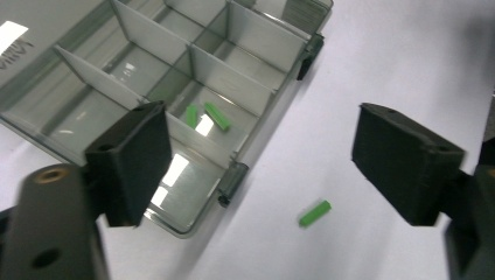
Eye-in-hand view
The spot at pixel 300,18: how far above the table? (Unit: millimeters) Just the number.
17
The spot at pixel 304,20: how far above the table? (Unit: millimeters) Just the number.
18
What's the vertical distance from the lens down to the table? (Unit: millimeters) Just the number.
176
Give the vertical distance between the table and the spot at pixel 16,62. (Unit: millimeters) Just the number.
18
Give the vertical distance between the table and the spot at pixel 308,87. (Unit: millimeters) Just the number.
0
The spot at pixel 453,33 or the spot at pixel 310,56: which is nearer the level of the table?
spot at pixel 453,33
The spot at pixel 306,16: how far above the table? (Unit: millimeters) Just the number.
22
